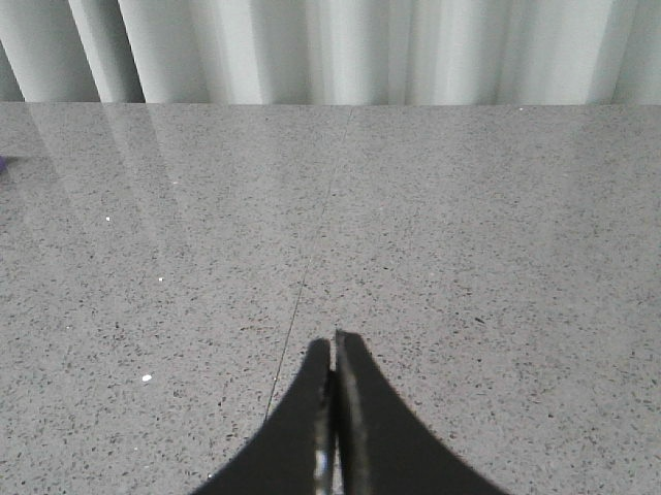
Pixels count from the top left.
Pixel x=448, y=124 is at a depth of 23 inches.
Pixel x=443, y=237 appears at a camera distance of 16 inches.
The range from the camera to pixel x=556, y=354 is 12 inches.
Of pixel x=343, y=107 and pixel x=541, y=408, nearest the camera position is pixel x=541, y=408.
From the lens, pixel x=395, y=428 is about 3 inches away.
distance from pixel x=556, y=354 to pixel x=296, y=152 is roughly 13 inches
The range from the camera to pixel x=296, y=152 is 21 inches.
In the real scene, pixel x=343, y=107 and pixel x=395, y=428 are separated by 23 inches, point to point.
